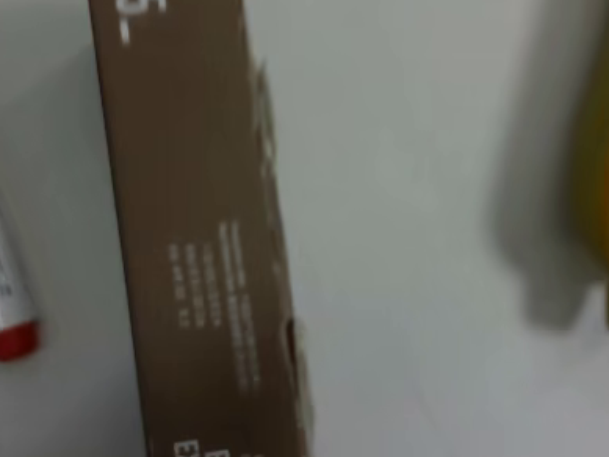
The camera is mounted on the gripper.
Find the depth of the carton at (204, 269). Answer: Close to 17.4cm.
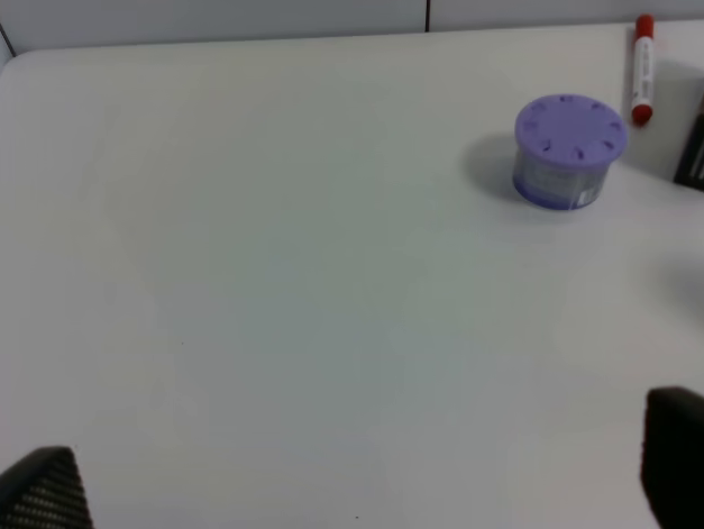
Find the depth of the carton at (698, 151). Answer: Close to 48.2cm.
